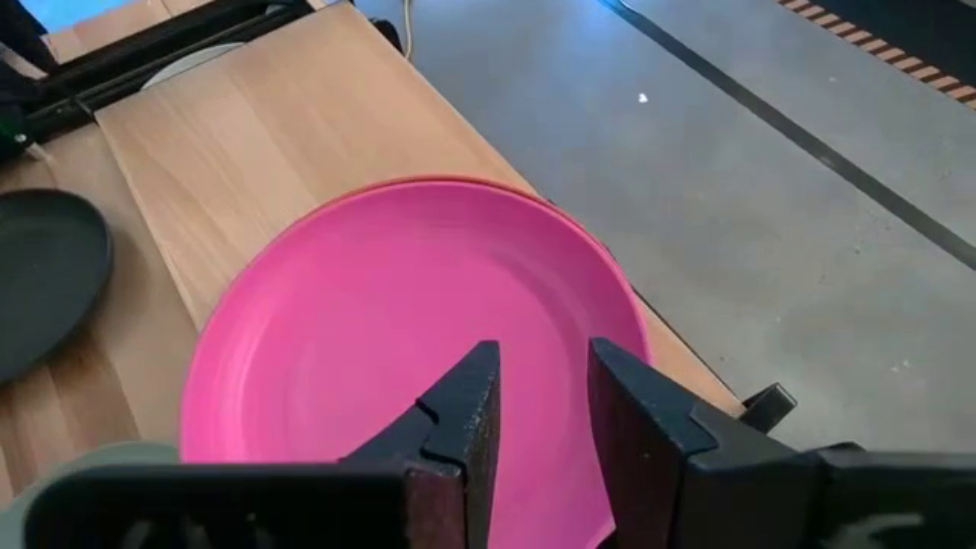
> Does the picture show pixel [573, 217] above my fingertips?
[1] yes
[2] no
1
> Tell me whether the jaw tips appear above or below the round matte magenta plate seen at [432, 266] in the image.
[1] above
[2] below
2
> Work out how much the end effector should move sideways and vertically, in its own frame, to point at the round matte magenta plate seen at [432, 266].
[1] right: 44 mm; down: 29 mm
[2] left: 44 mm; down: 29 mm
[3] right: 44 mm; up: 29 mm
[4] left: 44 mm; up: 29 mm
2
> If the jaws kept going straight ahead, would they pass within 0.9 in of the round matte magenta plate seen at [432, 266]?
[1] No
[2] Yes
1
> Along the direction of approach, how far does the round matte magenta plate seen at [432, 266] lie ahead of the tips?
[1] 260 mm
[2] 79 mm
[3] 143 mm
3
